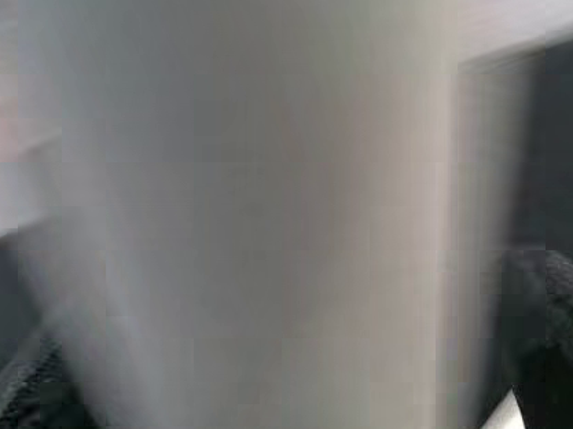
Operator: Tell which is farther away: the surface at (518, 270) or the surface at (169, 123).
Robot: My answer is the surface at (518, 270).
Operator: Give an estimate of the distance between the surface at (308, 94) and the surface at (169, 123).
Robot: I'd say 1.3 cm.
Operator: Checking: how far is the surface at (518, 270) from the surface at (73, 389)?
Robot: Roughly 6.4 cm.
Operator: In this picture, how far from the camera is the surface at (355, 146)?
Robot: About 5.2 cm from the camera.
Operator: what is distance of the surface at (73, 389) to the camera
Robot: The depth is 6.6 cm.
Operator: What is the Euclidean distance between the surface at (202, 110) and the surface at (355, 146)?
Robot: 1.4 cm or so.
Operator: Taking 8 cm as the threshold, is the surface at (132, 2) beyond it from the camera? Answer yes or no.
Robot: no
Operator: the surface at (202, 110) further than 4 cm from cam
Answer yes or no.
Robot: yes
